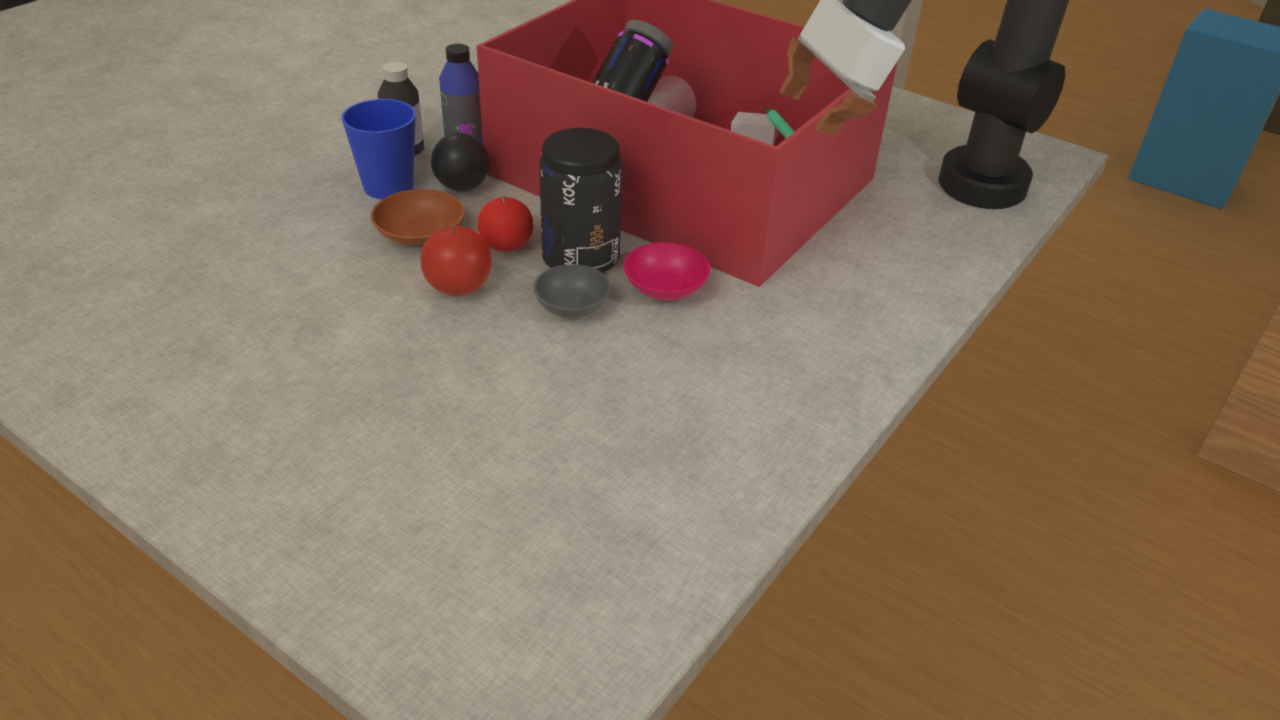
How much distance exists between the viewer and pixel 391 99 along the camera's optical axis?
1.249 metres

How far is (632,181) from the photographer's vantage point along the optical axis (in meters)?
1.172

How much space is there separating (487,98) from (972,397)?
1.485 m

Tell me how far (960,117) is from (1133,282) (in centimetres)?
147.6

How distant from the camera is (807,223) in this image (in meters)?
1.195

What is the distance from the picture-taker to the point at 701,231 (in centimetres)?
115.1

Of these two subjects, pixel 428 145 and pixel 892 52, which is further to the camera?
pixel 428 145

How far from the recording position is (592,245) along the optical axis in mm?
1115

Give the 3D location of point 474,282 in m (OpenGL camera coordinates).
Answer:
(-0.174, 0.081, -1.085)

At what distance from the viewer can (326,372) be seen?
101.0 centimetres

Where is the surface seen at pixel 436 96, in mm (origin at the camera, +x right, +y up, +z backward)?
(-290, 376, -1472)

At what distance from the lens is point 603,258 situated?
1134mm

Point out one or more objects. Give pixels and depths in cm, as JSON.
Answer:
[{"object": "jar", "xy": [580, 198], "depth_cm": 107.5}, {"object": "bowl", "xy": [571, 290], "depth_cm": 112.0}]

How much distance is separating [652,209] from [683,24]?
34.3cm

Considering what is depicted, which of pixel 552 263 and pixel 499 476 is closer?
pixel 499 476

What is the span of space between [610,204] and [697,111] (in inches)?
15.83

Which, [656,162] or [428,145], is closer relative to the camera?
[656,162]

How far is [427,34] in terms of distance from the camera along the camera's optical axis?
163.6 cm
